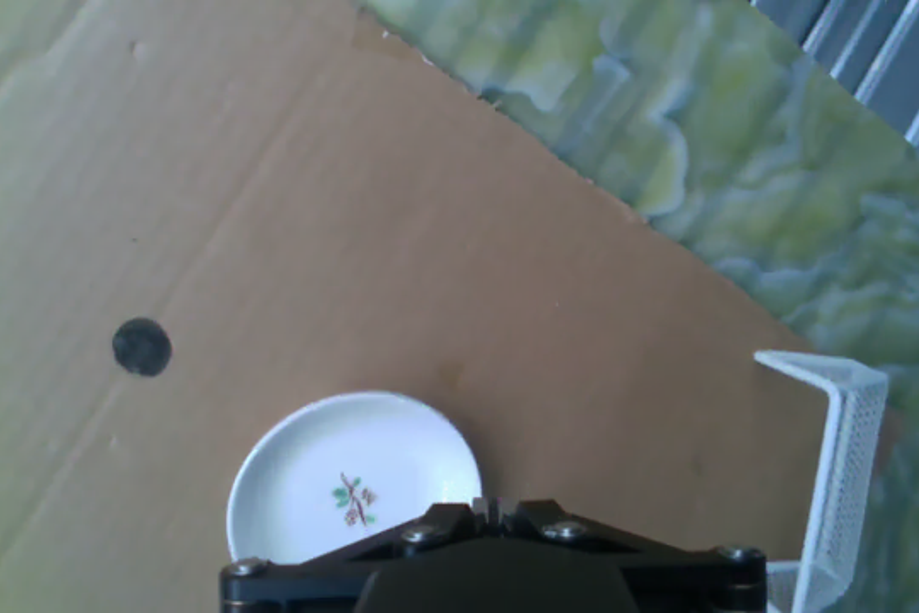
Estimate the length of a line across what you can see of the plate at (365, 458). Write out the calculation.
True span ≈ 9.2 cm
Edge pixels: (228, 510), (454, 430)
Span in the image = √((454 − 228)² + (510 − 430)²) = 240 px
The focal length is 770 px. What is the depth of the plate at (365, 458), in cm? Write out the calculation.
Distance = focal length × true span / span in the image = 770 × 9.2 / 240 = 29.5 cm
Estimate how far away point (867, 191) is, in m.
0.39
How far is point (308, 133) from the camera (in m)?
0.29
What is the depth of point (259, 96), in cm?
28.8
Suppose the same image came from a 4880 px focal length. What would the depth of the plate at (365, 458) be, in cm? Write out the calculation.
Distance = focal length × true span / span in the image = 4880 × 9.2 / 240 = 187.1 cm
